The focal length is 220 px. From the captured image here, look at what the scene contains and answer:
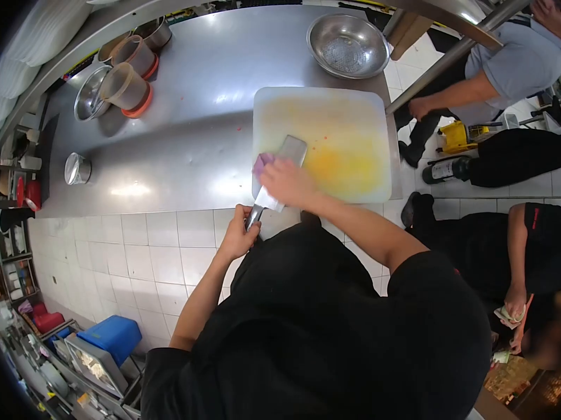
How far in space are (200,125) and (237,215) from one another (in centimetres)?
31.5

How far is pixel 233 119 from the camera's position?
0.589m

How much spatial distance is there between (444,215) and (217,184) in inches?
49.25

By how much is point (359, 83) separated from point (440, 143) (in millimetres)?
1378

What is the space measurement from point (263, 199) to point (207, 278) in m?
0.244

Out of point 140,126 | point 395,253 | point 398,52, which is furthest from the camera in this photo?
point 140,126

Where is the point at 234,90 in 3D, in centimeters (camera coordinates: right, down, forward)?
(-15.0, -37.2, 59.1)

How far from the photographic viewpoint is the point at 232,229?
0.500 m

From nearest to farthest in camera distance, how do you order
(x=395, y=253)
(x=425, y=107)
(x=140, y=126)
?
1. (x=395, y=253)
2. (x=140, y=126)
3. (x=425, y=107)

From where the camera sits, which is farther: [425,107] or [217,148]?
[425,107]

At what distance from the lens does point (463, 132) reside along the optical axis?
1089mm

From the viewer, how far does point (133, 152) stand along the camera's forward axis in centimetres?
60.2

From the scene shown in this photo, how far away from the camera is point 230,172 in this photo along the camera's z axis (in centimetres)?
60.3

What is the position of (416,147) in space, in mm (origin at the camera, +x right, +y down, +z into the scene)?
(869, -402, 1142)

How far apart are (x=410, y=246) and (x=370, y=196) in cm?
26.1

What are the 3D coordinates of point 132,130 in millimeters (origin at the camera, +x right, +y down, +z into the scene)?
(-537, -275, 596)

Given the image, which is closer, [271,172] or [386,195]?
[271,172]

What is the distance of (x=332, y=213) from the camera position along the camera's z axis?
45.3 centimetres

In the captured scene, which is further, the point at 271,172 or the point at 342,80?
the point at 342,80

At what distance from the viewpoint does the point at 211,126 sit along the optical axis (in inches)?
23.37

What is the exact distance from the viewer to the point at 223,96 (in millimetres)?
590

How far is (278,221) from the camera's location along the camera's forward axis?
1.382 metres

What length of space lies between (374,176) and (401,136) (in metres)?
1.141
